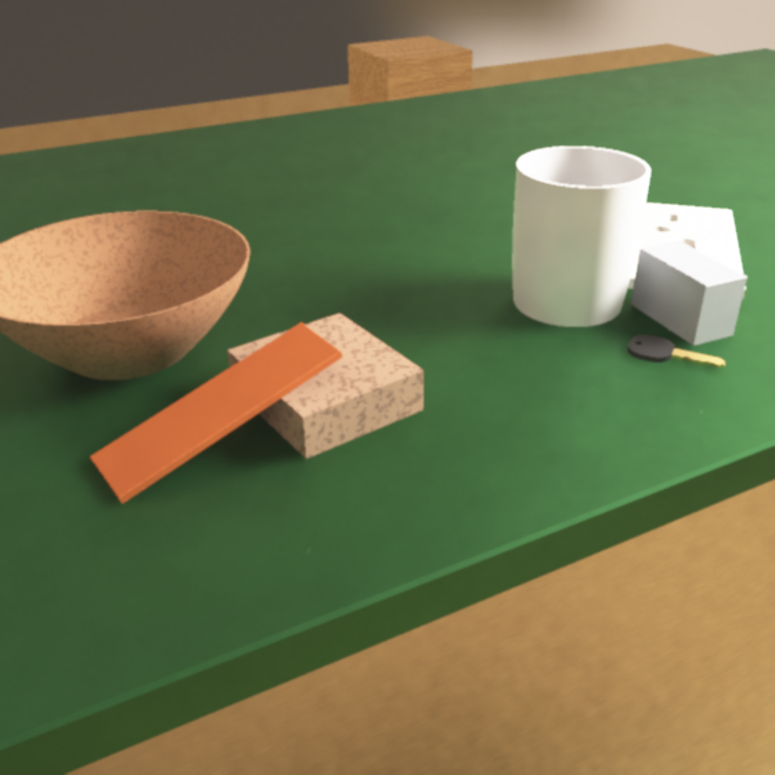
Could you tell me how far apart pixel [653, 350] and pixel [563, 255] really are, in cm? 8.0
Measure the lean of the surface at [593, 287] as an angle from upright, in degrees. 4
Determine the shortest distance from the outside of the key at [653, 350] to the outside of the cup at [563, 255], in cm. 2.8
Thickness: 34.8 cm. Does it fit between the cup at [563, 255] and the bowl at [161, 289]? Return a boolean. false
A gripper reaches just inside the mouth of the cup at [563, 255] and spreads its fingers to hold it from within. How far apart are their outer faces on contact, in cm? 7.8
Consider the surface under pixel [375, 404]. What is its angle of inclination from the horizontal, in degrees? 90
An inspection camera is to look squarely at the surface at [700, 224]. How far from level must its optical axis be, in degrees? 90
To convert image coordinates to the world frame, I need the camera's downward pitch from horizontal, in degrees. 32
